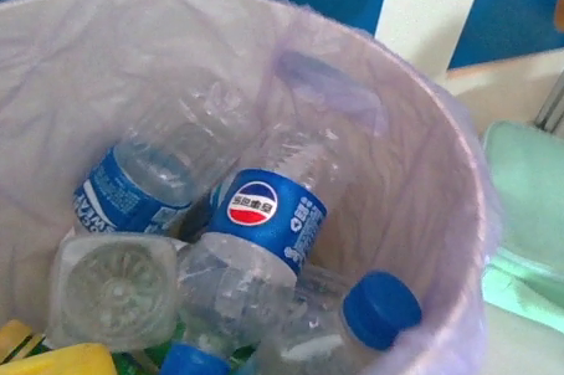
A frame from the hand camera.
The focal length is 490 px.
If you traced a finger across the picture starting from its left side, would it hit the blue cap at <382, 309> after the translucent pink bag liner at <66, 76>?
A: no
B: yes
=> B
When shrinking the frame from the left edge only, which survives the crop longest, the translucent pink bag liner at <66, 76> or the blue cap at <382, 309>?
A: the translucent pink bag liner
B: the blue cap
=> B
